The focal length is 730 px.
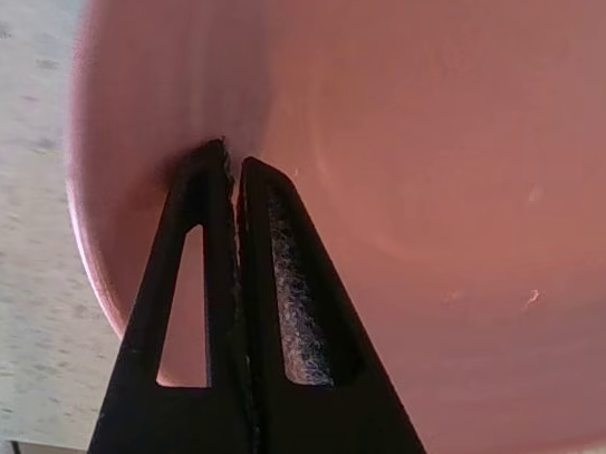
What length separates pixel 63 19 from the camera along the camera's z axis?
122mm

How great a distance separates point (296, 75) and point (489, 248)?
0.070 meters

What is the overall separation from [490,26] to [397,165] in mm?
32

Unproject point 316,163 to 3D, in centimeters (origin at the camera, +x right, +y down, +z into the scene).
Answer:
(0.2, -1.3, 14.5)

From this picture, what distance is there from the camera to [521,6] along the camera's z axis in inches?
5.30

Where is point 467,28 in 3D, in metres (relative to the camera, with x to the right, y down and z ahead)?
(0.028, -0.035, 0.135)

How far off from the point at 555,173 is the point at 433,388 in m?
0.060

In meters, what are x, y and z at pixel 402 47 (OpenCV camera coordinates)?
(0.017, -0.032, 0.134)

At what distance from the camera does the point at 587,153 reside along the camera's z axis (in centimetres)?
16.4

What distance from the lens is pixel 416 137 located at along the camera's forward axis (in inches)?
5.87

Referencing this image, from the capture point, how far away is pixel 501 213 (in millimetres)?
171

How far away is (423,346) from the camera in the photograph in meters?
0.185

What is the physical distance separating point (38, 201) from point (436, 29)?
88mm

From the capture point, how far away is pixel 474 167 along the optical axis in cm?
15.9

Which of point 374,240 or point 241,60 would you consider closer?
point 241,60

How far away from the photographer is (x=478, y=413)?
7.57 inches

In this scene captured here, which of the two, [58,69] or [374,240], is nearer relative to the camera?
[58,69]

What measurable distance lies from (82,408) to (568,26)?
17.0 centimetres

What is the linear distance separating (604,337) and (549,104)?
0.240 feet

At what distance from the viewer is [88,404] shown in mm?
222
